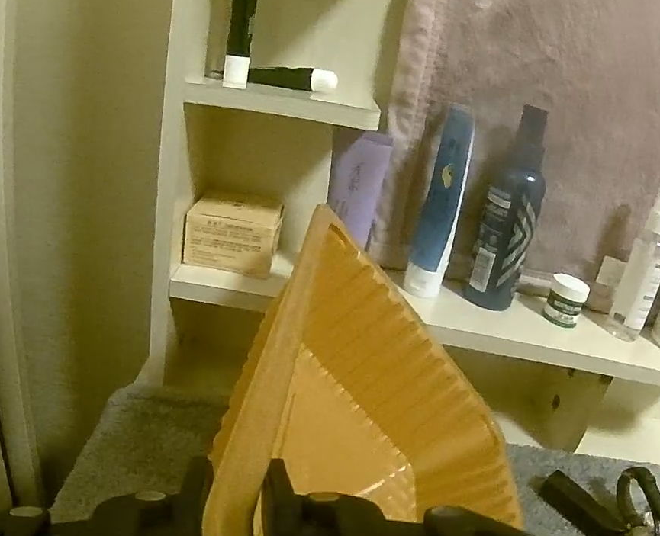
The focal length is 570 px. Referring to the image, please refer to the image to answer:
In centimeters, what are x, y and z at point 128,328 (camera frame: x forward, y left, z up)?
(50.0, 18.6, -5.5)

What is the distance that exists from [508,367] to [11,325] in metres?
0.447

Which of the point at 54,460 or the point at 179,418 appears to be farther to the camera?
the point at 54,460

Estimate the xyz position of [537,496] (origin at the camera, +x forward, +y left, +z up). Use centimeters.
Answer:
(37.6, -15.9, -16.2)

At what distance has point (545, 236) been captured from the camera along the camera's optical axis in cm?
44.2

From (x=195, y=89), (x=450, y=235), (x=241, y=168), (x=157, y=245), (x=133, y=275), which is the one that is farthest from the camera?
(x=133, y=275)

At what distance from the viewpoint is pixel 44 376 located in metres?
0.516

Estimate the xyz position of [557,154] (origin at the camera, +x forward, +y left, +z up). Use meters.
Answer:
(0.416, -0.180, 0.091)

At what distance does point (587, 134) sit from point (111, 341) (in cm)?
45.7

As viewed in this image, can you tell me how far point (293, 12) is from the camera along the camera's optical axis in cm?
39.2

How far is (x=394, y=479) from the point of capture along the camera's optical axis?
1.169 feet

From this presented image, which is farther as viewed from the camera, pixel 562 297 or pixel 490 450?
pixel 562 297

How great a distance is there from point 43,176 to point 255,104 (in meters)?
0.227

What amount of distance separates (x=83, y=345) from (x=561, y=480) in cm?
43.8

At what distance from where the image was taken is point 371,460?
13.65 inches

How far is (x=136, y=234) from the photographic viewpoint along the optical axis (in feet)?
1.524

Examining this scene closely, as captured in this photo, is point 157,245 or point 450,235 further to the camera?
point 450,235

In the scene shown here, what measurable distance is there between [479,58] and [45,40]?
0.336 metres

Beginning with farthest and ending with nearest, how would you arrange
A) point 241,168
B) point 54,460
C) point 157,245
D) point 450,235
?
point 54,460 → point 241,168 → point 450,235 → point 157,245

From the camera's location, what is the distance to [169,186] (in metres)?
0.347

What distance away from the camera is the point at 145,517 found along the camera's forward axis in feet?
0.281

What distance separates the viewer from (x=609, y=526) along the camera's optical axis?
0.338 metres

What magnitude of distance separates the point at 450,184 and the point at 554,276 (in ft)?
0.391
